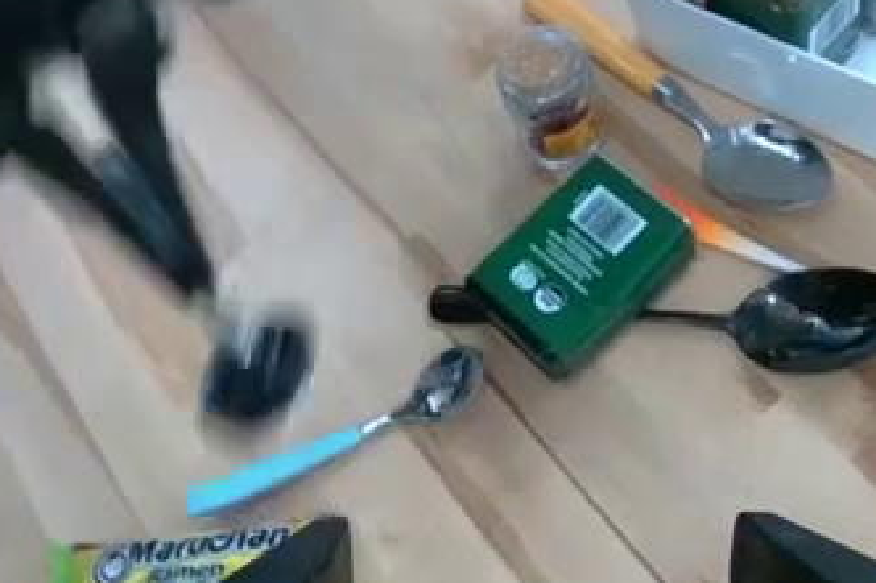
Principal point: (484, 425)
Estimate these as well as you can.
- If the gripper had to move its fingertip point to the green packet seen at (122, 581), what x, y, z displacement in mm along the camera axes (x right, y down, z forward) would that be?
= -166, 53, 263
